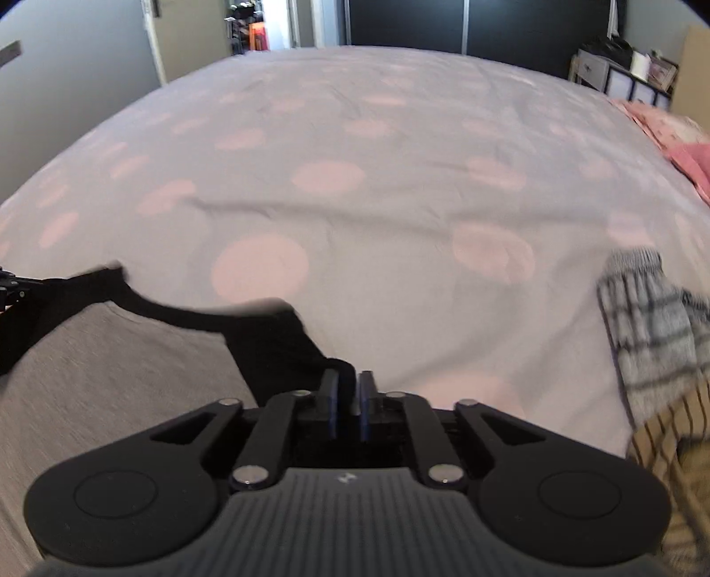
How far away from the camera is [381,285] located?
0.726 feet

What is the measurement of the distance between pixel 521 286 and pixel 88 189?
1.858 feet

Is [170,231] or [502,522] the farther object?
[170,231]

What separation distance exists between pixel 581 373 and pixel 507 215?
15.7 centimetres

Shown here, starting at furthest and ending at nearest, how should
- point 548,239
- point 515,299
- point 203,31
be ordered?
point 203,31 → point 548,239 → point 515,299

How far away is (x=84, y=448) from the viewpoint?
0.458 ft

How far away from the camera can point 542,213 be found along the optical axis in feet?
0.893

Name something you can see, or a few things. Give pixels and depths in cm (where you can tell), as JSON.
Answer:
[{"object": "grey striped garment", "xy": [644, 320]}, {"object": "grey shirt", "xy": [111, 377], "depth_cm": 17.0}]

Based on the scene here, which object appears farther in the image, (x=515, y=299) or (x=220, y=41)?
(x=220, y=41)

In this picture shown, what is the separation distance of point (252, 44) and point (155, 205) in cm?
362.0

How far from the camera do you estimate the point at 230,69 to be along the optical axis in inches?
33.40

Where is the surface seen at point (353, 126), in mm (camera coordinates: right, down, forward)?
(4, -230, 404)

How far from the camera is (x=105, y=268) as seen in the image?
23.7 cm

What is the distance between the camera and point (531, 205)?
0.281m

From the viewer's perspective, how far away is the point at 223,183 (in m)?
0.321

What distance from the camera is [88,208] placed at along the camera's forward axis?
0.330m

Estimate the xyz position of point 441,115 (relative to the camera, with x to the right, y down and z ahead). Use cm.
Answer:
(13.6, -27.6, 43.5)

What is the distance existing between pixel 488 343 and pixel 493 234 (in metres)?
0.108
